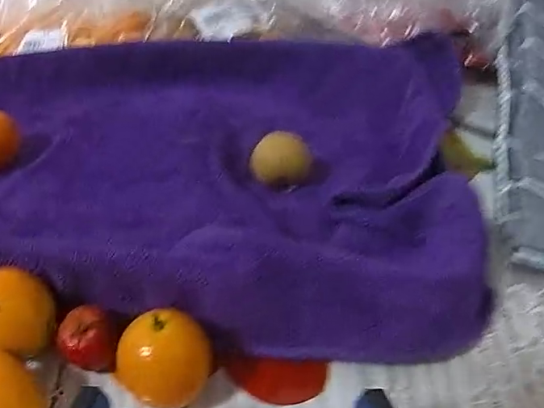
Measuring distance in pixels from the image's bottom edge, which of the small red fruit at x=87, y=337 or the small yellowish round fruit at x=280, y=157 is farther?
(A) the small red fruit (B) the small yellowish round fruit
(B)
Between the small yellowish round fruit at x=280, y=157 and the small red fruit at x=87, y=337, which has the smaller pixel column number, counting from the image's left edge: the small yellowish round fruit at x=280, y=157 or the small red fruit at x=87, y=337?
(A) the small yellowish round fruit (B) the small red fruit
(B)
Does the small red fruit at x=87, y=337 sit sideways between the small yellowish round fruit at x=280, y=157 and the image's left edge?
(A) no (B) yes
(B)
